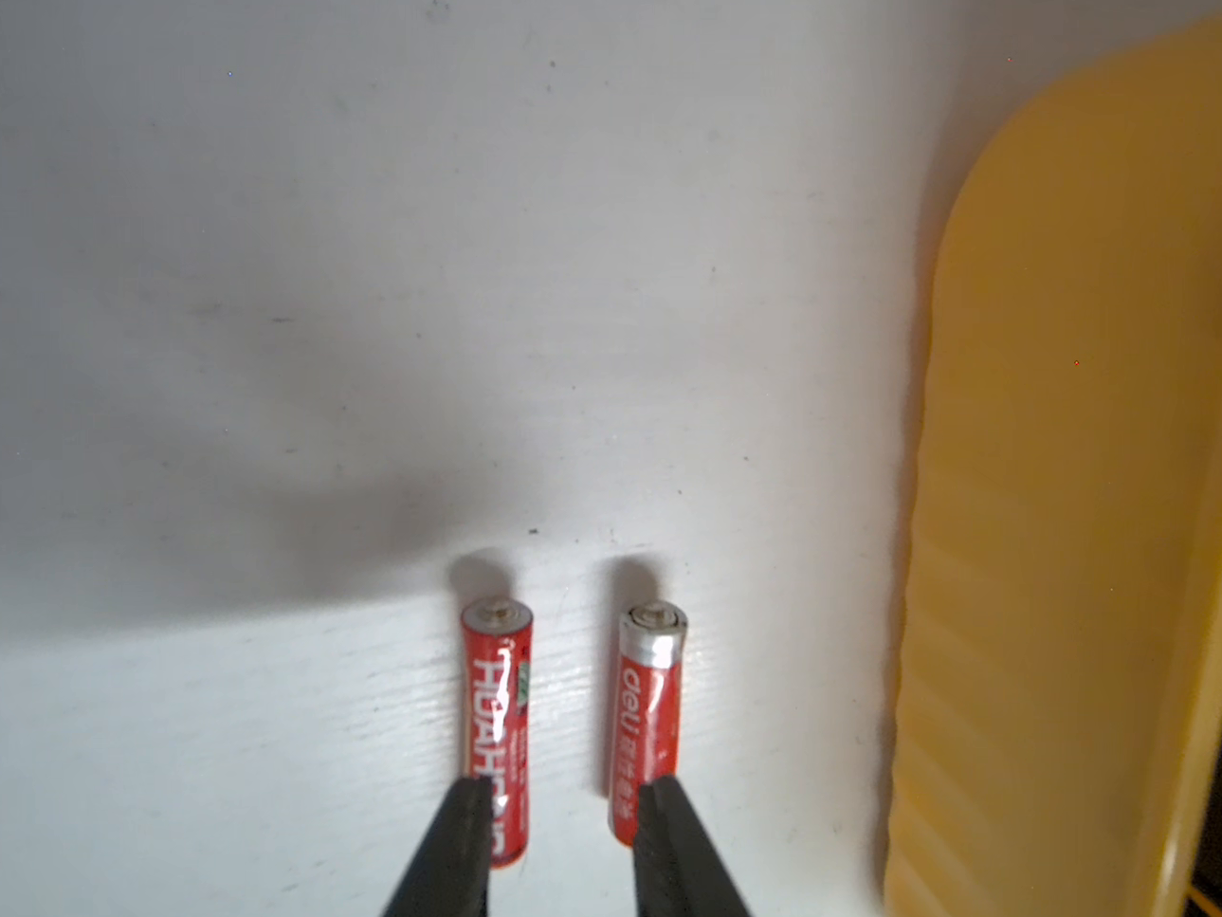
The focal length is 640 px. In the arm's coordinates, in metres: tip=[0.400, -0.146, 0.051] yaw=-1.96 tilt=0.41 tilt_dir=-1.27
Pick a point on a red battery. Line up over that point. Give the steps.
Red battery: at (499, 624)
Spot straight below the gripper: (531, 709)
Error right in the picture: about -0.005 m
Error up in the picture: about 0.015 m
Picture right, in the arm's axes = (cos(yaw), sin(yaw)) = (cos(-1.96), sin(-1.96)) = (-0.379, -0.925)
Picture up, in the arm's axes = (-sin(yaw), cos(yaw)) = (0.925, -0.379)
Move = error right * picture right + error up * picture up = -0.005 * (-0.379, -0.925) + 0.015 * (0.925, -0.379) = (0.016, -0.001) m
New position = tip + move = (0.400, -0.146) + (0.016, -0.001) = (0.416, -0.147) m
Distance to move = sqrt(0.016^2 + (-0.001)^2) = 0.016 m
Lined up already (within 0.02 m)? 0.016 < 0.02, so yes
